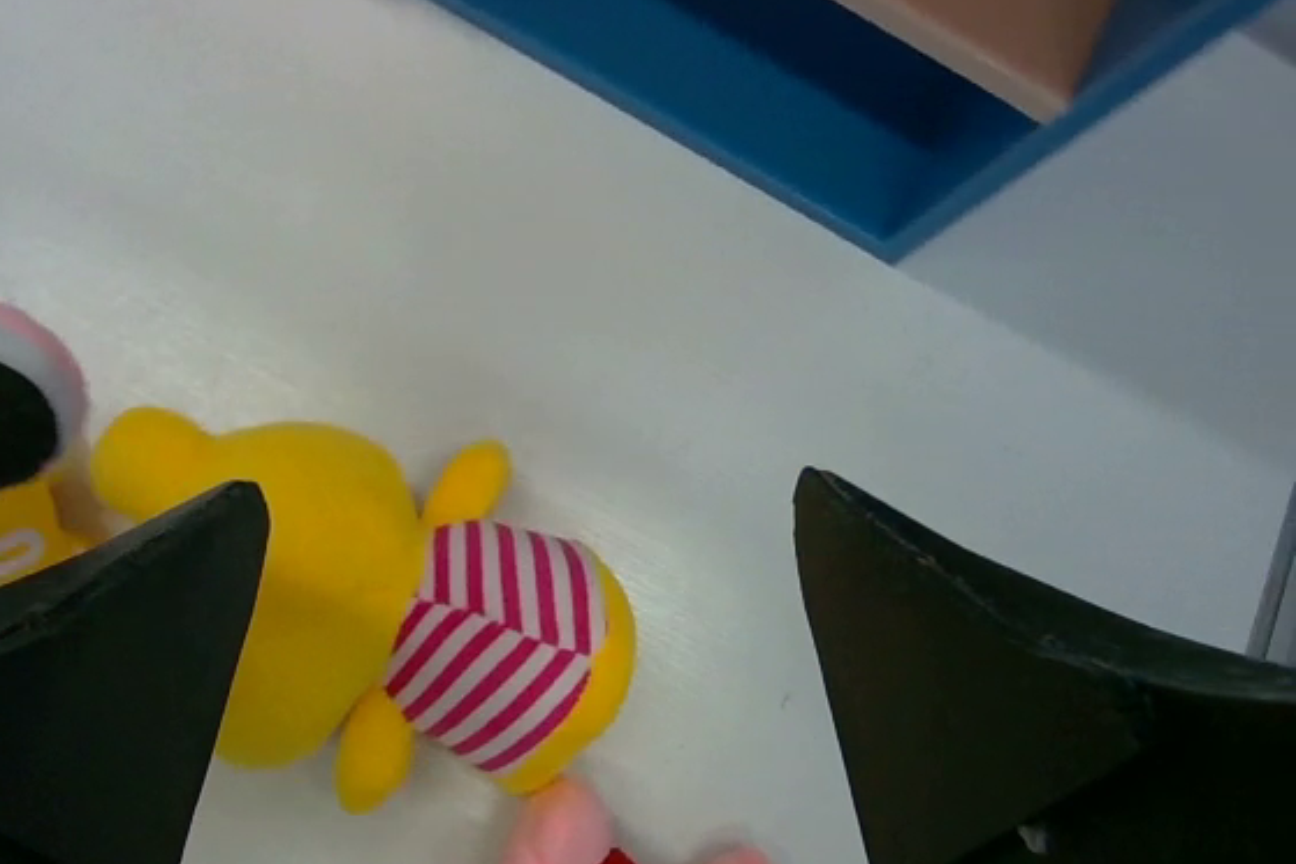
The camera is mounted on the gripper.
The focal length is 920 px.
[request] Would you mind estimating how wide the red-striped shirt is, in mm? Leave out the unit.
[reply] 63
